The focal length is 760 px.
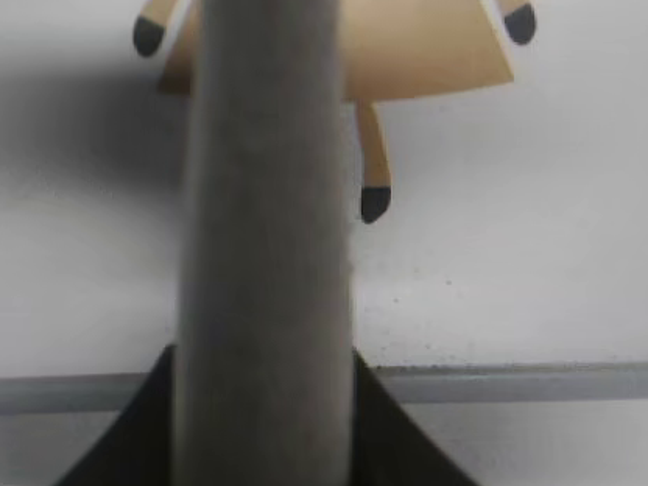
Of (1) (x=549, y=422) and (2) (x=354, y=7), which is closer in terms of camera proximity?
(2) (x=354, y=7)

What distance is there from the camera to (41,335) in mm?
146

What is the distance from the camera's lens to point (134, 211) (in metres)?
0.138

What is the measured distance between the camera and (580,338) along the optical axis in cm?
14.9

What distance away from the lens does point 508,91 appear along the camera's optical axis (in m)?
0.132

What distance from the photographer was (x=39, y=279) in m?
0.142

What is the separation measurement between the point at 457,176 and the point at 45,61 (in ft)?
0.242

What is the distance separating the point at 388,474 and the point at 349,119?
0.225 feet

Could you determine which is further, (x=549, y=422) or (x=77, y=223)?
(x=549, y=422)

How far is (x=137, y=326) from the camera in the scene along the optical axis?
0.146 metres

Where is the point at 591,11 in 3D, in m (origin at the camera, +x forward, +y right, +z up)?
(0.127, 0.043, 0.037)

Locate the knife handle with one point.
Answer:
[265, 288]

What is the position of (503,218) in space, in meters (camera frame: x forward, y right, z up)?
(0.140, 0.032, 0.004)

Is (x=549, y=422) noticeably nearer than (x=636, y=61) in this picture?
No

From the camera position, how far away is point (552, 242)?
14.1 centimetres

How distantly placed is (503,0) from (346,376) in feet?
0.218

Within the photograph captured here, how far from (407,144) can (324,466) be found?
2.61 inches

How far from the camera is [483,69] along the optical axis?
0.130m
